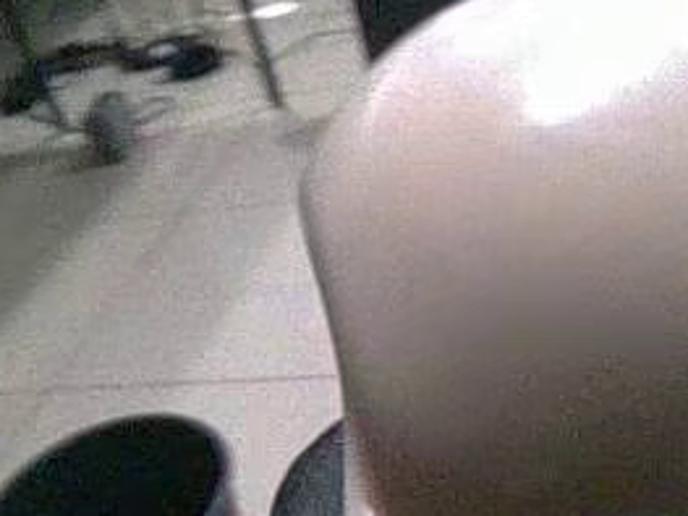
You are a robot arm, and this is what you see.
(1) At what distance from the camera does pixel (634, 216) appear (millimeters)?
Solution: 49 mm
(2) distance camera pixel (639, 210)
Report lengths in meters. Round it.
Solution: 0.05 m
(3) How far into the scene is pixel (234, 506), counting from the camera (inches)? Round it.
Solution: 36 in
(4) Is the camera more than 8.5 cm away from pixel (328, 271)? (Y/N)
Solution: N
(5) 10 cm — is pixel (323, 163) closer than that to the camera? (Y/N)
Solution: Y
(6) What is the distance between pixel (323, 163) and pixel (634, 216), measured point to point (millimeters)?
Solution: 18 mm
